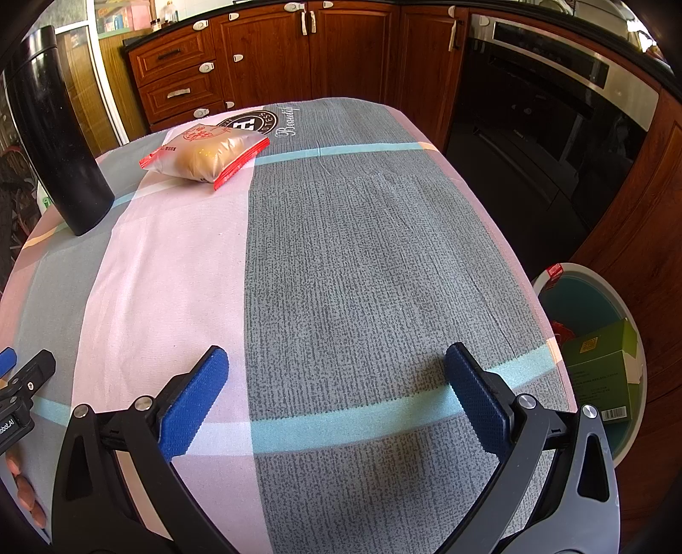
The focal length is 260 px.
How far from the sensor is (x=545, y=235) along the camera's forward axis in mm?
460

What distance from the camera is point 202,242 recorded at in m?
0.152

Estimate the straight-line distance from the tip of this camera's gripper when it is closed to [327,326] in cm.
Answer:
1.6

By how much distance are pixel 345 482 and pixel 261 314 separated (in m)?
0.087

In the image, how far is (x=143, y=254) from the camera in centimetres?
14.8

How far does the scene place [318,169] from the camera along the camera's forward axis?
193 millimetres

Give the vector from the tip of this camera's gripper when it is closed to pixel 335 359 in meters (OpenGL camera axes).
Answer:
(-0.002, -0.001, 0.018)

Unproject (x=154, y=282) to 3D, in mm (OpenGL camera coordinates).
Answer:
(-113, -5, -134)

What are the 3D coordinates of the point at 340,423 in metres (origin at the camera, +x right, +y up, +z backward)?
(0.001, -0.061, -0.095)

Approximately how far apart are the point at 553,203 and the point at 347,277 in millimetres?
564

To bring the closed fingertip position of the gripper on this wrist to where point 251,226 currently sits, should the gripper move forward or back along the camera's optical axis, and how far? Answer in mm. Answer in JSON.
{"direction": "forward", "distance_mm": 30}

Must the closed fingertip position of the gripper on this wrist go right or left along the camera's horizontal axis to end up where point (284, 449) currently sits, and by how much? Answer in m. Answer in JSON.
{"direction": "left", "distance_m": 0.023}

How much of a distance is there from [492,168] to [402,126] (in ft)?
1.732

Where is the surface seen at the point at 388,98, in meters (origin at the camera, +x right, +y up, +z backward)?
(0.249, 0.871, -1.067)

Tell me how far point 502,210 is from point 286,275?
695 mm

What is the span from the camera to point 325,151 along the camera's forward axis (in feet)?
0.690

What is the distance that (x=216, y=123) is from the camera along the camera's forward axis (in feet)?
0.863

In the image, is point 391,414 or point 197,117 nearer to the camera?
point 391,414

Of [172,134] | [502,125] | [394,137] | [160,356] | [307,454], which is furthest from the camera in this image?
[502,125]

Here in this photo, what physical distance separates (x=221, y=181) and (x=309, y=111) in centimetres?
16.5

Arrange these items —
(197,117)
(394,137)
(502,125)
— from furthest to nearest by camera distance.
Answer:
(197,117), (502,125), (394,137)

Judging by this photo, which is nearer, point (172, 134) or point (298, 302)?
point (298, 302)

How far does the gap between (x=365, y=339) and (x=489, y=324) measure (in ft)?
0.218

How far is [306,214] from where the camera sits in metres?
0.163

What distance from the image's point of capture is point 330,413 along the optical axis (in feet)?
0.320

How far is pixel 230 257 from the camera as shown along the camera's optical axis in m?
0.145

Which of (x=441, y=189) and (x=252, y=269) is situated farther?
(x=441, y=189)
